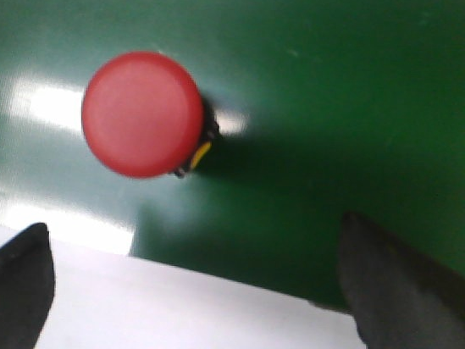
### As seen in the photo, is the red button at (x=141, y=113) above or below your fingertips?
In the photo, the red button at (x=141, y=113) is above the fingertips.

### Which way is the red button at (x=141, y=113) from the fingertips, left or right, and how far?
I'd say 1.6 cm left.

